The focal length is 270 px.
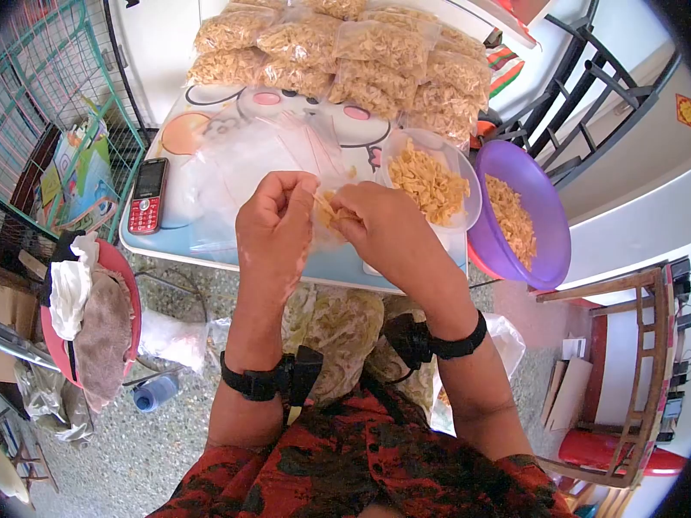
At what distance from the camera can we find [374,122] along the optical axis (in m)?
0.460

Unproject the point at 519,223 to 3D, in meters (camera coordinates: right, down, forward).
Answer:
(0.439, -0.087, 0.562)

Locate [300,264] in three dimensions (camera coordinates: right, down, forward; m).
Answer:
(-0.037, 0.005, 0.220)

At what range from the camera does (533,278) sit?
438 millimetres

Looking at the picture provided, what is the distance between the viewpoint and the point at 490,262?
0.516 m

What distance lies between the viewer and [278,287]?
21.0cm

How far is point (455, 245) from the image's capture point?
0.419 m

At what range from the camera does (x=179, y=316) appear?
745 millimetres

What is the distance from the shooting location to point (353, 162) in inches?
16.75

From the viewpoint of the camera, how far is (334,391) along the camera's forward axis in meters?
0.350

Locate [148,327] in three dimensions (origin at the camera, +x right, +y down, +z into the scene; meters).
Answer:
(-0.572, 0.201, 0.603)

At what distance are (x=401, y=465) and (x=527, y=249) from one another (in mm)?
618

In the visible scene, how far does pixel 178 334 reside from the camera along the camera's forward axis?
64.0 cm

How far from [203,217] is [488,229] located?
0.487m

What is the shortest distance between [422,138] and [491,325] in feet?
1.557
